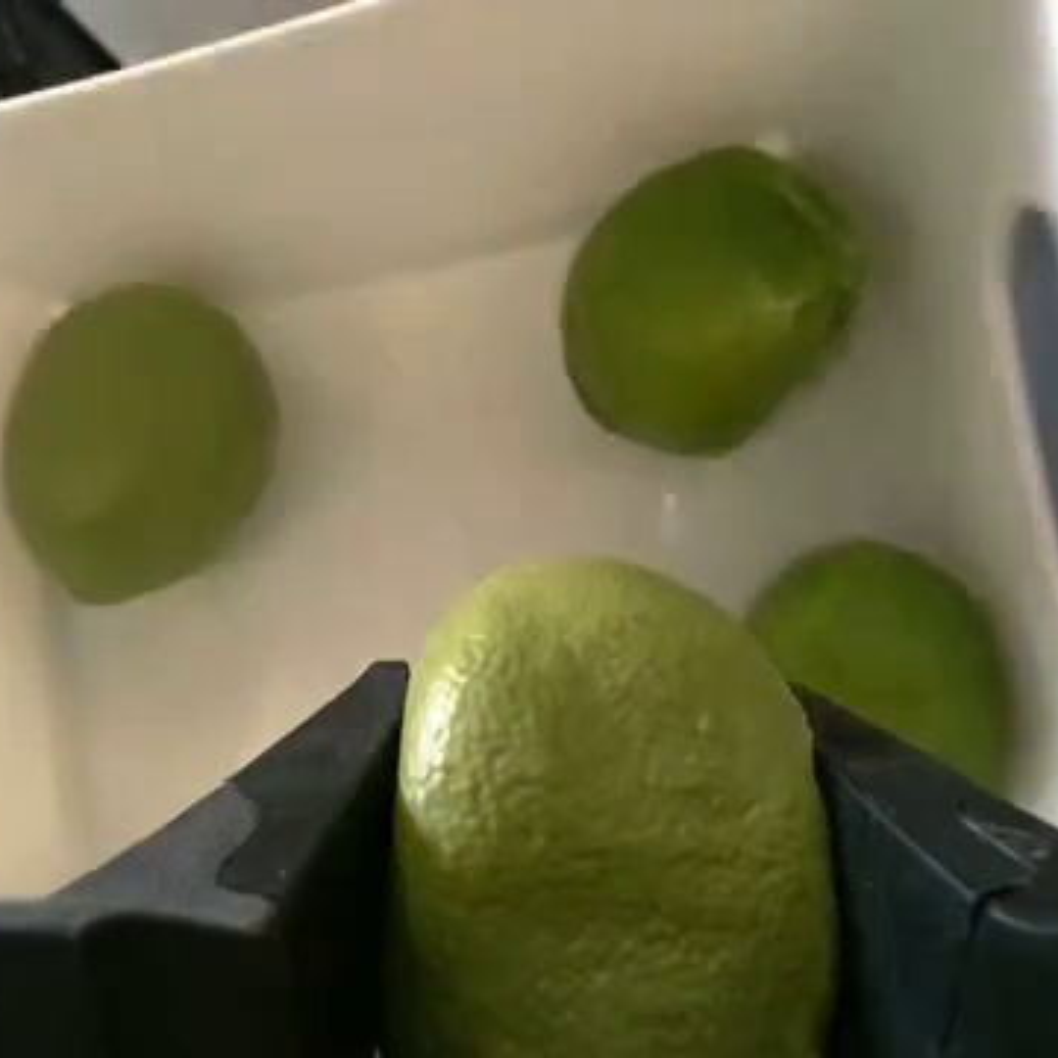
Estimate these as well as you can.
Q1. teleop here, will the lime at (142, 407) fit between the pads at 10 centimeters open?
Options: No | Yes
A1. Yes

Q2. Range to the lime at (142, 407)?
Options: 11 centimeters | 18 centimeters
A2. 18 centimeters

